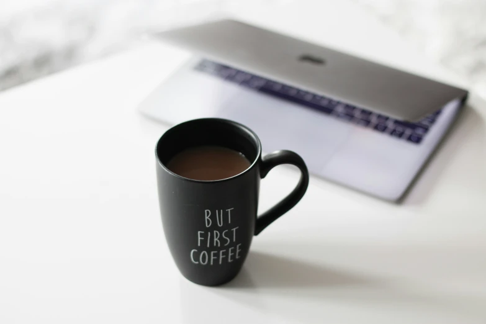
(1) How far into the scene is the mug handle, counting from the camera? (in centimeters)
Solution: around 67.3 cm
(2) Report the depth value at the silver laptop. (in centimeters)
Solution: around 88.2 cm
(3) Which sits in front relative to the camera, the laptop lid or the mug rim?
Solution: the mug rim
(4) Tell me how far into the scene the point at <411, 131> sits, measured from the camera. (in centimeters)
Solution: around 84.4 cm
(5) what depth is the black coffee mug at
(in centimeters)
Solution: around 62.8 cm
